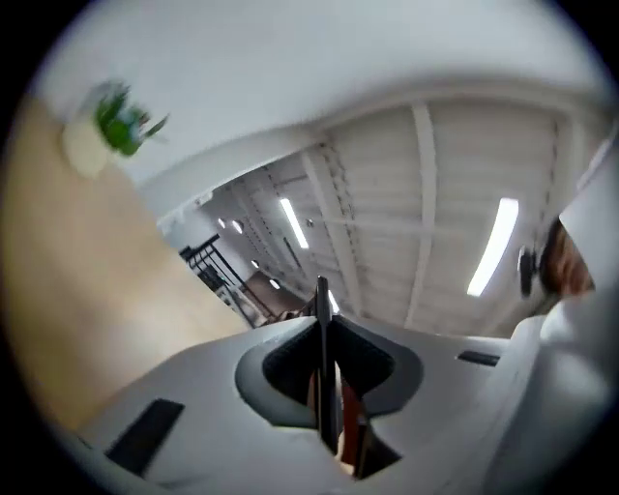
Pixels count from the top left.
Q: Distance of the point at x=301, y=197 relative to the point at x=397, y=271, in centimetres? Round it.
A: 266 centimetres
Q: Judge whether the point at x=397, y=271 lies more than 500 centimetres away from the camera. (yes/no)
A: no
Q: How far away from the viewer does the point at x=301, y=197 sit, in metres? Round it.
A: 3.23 metres
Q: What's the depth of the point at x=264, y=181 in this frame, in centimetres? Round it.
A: 356 centimetres
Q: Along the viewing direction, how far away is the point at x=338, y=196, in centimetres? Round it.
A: 258 centimetres
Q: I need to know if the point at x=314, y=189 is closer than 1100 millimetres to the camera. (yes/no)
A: no
